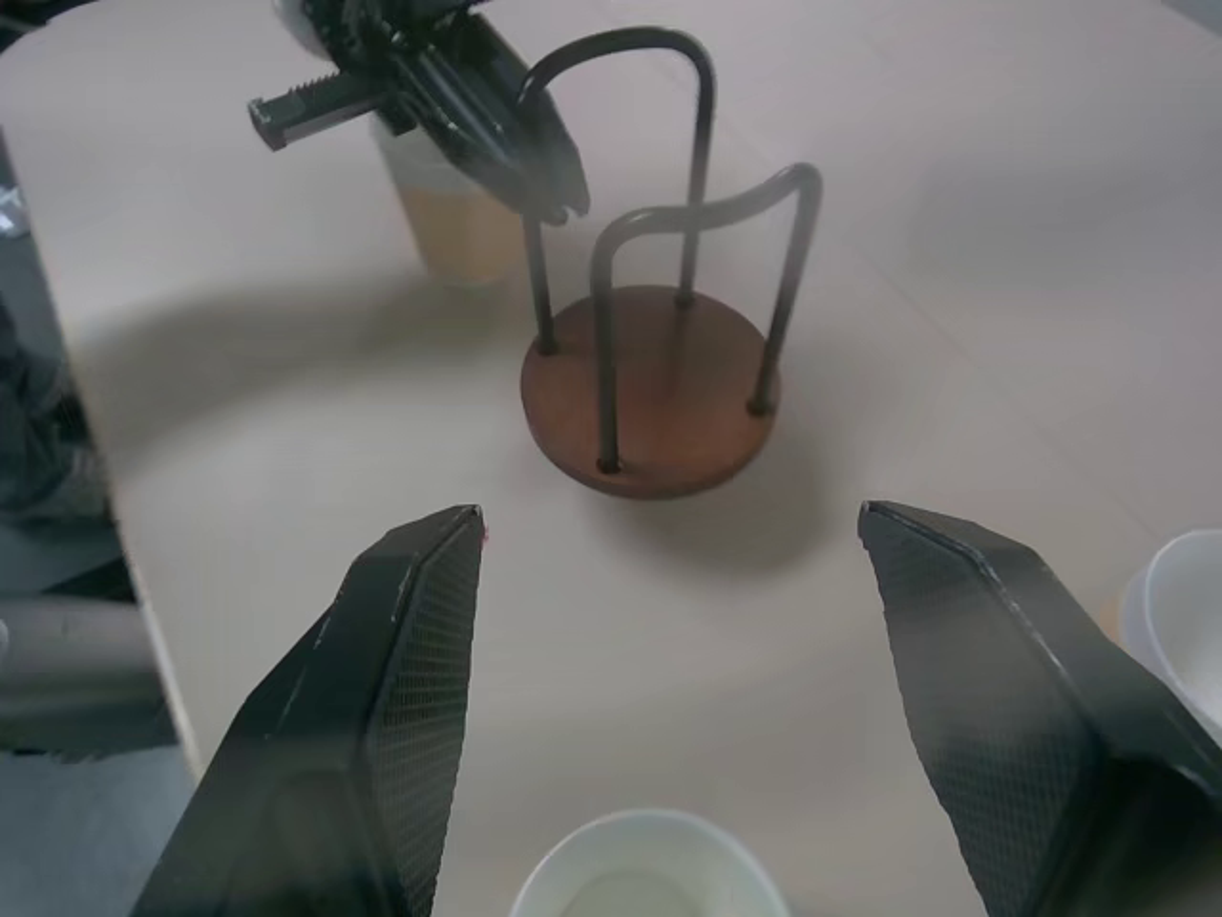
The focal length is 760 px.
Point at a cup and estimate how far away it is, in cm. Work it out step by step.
Position in the image: (600, 870)
Edges: (539, 863), (758, 863)
Size in pixels = 758 - 539 = 219 px
Physical size ~ 7.3 cm
Depth = focal length * physical size / size in pixels = 760 * 7.3 / 219 = 25.3 cm
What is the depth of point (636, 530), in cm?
32.2
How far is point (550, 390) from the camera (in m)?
0.32
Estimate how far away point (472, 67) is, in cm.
22.8
